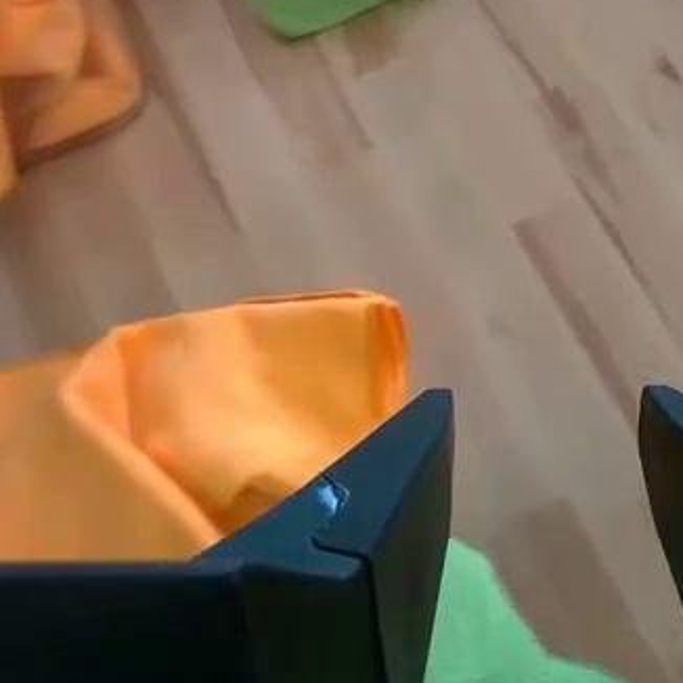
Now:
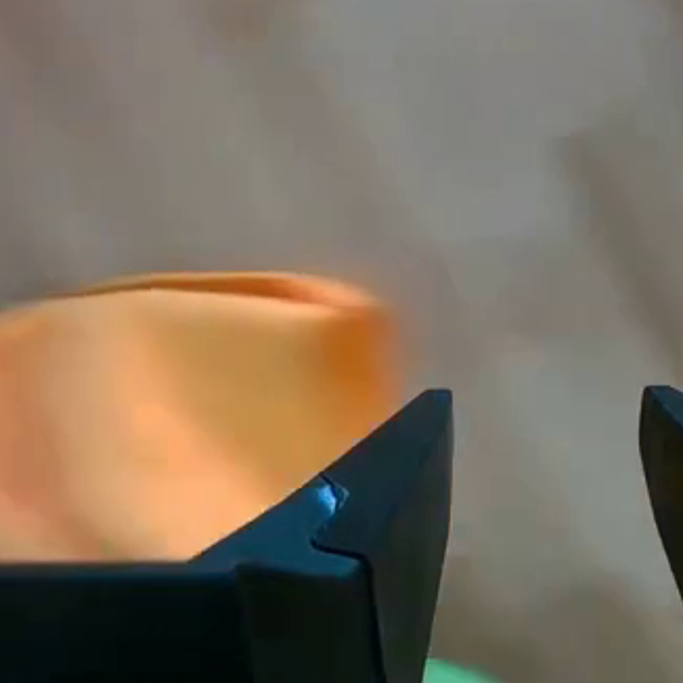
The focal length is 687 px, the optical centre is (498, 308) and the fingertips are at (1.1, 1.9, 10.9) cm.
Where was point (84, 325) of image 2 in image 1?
[199, 325]
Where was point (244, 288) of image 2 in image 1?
[312, 298]
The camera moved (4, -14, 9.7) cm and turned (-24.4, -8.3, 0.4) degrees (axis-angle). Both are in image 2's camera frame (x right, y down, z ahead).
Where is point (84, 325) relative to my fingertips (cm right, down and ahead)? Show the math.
Same point in image 1: (199, 325)
Lens distortion: small
Without the rotation = (199, 325) rotated by (24.4, 8.3, -0.4) degrees = (292, 25)
Parallax in y = 25 - 325 = -300 px
Pixels from centre = 25 - 308 = -283 px
Depth = (focal length × move down - pixels from centre × move ahead) / parallax = (687 × (-14) - (-283) × 9.7) / (-300) = (-9618 - (-2745.1)) / (-300) = -6872.9 / (-300) = 22.9 cm
Right of the camera = (x - centre x) × depth / focal length = (84 - 498) × 22.9 / 687 = -13.8 cm
Down from the camera = (y - centre y) × depth / focal length = (325 - 308) × 22.9 / 687 = 0.6 cm
Offset = (right, down, depth) - fingertips = (-13.8, 0.6, 22.9) - (1.1, 1.9, 10.9) = (-14.9, -1.3, 12.0) cm
Would closing now pinch that exact spot? no
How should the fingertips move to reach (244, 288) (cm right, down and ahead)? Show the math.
Same point in image 1: (312, 298)
Lens distortion: small
Without the rotation = (312, 298) rotated by (24.4, 8.3, -0.4) degrees = (402, -10)
Parallax in y = -10 - 288 = -298 px
Pixels from centre = -10 - 308 = -318 px
Depth = (focal length × move down - pixels from centre × move ahead) / parallax = (687 × (-14) - (-318) × 9.7) / (-298) = (-9618 - (-3084.6)) / (-298) = -6533.4 / (-298) = 21.9 cm
Right of the camera = (x - centre x) × depth / focal length = (244 - 498) × 21.9 / 687 = -8.1 cm
Down from the camera = (y - centre y) × depth / focal length = (288 - 308) × 21.9 / 687 = -0.6 cm
Offset = (right, down, depth) - fingertips = (-8.1, -0.6, 21.9) - (1.1, 1.9, 10.9) = (-9.2, -2.5, 11.0) cm
Would closing now pinch that exact spot? no
